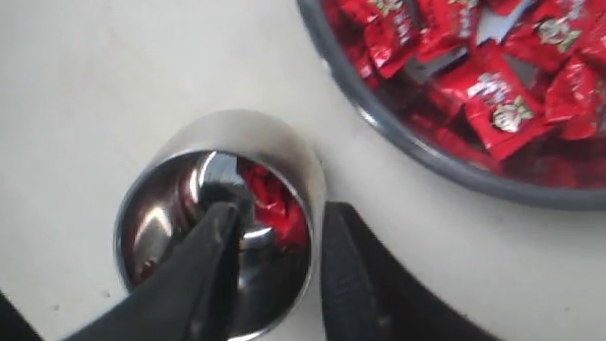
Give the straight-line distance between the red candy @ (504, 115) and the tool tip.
131 millimetres
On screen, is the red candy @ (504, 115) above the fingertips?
yes
